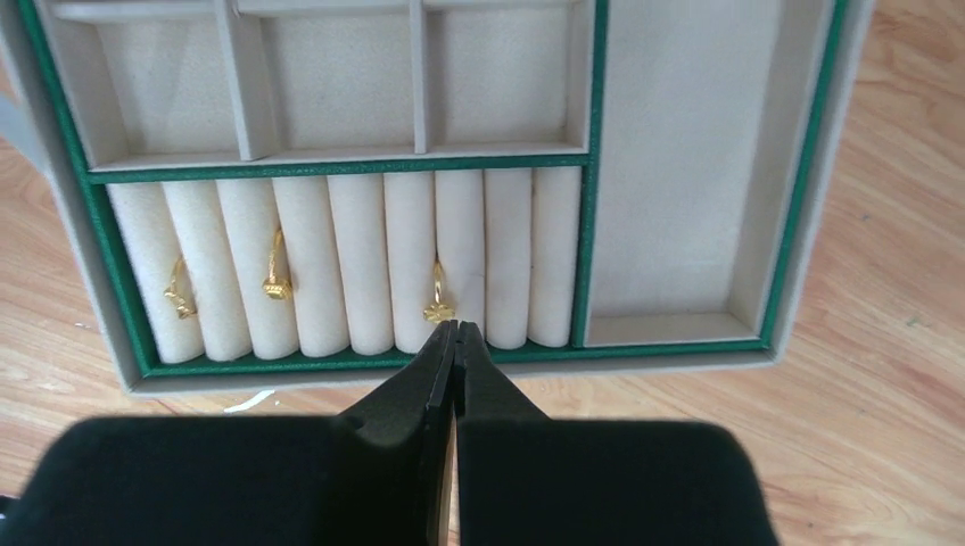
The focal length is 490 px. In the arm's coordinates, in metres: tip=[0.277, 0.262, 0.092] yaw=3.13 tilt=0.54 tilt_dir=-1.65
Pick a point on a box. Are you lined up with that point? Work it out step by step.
Box: at (678, 97)
Where the gripper would land: (458, 313)
Error right in the picture ≈ 0.068 m
Error up in the picture ≈ 0.069 m
Picture right, in the arm's axes = (cos(yaw), sin(yaw)) = (cos(3.13), sin(3.13)) = (-1.000, 0.012)
Picture up, in the arm's axes = (-sin(yaw), cos(yaw)) = (-0.012, -1.000)
Move = error right × picture right + error up × picture up = 0.068 × (-1.000, 0.012) + 0.069 × (-0.012, -1.000) = (-0.069, -0.068) m
Target = tip + move = (0.277, 0.262) + (-0.069, -0.068) = (0.208, 0.194) m
Distance to move = √((-0.069)² + (-0.068)²) = 0.097 m
Lined up (within 0.02 m)? 0.097 ≥ 0.02, so no
